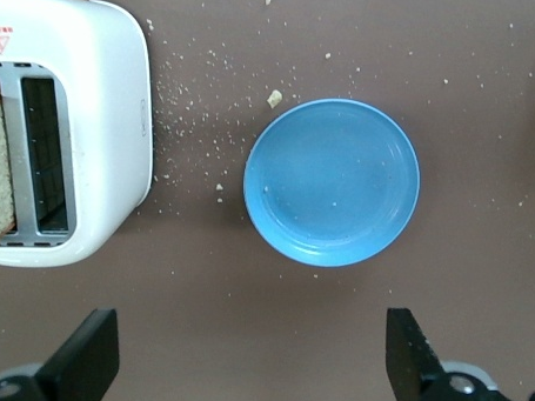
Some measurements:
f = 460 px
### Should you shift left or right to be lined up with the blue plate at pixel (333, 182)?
right

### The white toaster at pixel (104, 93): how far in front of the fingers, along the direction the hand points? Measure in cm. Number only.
20.8

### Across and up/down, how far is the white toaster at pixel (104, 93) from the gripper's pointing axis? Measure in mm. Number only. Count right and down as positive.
-133, -87

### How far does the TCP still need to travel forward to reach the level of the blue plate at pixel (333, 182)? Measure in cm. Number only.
36.4

